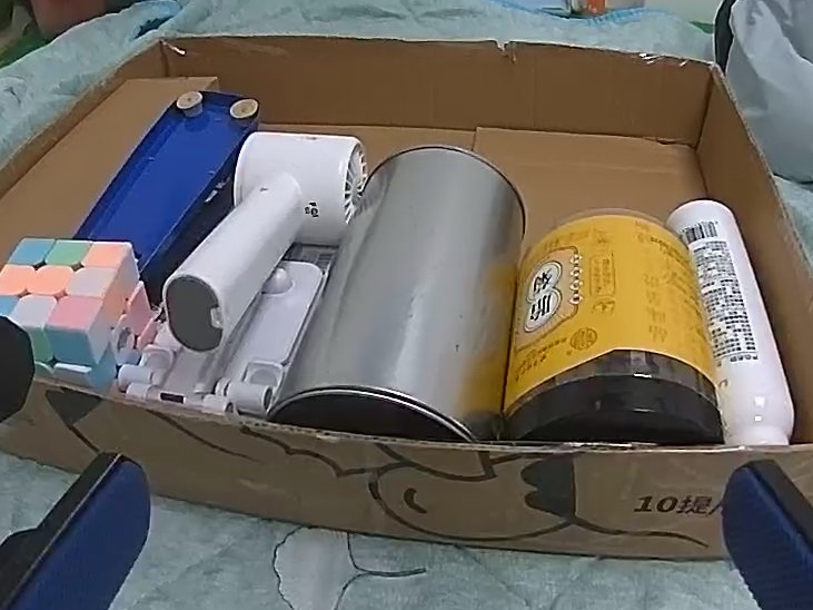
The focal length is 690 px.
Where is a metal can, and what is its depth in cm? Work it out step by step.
Location: (415, 283)
Edges: (326, 279), (512, 307)
Apparent size = √((512 − 326)² + (307 − 279)²) = 188 px
Actual size ≈ 7.6 cm
Depth = focal length × actual size ÷ apparent size = 690 × 7.6 ÷ 188 = 27.9 cm
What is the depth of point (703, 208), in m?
0.358
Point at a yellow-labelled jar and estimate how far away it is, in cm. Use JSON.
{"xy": [604, 322], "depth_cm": 23.9}
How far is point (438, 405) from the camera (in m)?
0.222
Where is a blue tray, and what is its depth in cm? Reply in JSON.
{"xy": [161, 180], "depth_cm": 33.9}
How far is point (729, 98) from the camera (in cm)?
42.4
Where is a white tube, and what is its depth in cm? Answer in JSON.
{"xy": [734, 316], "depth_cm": 29.5}
